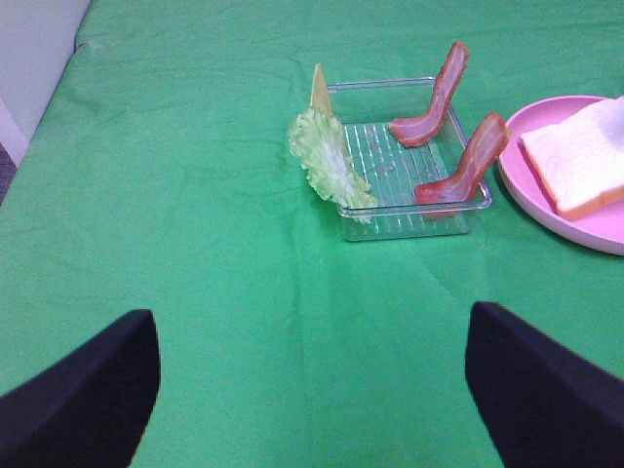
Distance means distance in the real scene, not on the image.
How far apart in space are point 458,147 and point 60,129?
448mm

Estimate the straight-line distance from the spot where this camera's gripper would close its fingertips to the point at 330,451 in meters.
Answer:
0.249

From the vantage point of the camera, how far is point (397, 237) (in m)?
0.446

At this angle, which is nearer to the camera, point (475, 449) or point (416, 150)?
point (475, 449)

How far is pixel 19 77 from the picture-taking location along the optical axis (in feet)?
1.787

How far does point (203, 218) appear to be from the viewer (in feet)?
1.546

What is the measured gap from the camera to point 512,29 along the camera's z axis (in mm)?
695

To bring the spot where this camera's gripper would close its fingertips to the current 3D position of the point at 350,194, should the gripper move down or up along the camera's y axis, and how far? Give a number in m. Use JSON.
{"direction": "up", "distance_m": 0.048}

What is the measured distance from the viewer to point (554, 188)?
0.465 m

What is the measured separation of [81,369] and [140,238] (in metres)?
0.387

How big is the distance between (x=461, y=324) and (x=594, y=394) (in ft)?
1.081

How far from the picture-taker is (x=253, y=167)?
518mm

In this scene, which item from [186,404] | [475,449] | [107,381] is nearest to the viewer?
[107,381]

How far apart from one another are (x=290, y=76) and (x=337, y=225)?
259 millimetres

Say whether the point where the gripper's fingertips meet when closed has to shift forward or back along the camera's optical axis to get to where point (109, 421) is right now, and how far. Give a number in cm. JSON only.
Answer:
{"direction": "back", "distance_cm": 2.7}

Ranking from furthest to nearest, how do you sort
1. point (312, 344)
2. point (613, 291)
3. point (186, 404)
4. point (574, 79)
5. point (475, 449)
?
point (574, 79)
point (613, 291)
point (312, 344)
point (186, 404)
point (475, 449)

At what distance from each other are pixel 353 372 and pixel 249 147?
279 millimetres

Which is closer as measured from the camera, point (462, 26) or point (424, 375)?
point (424, 375)

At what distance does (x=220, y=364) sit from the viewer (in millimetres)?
374

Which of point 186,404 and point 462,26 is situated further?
point 462,26

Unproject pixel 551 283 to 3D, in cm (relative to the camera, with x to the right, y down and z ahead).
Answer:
(20.6, 6.0, 41.6)

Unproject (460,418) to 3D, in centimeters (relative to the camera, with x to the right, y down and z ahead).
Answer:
(10.7, 14.6, 34.4)

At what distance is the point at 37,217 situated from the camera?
47.7 centimetres

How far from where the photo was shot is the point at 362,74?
0.630 metres

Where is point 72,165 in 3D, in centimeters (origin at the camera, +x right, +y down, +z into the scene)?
(-25.7, -5.1, 52.5)

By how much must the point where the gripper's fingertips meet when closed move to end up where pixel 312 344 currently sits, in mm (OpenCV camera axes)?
(2, 73, 261)

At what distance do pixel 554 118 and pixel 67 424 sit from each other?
1.873ft
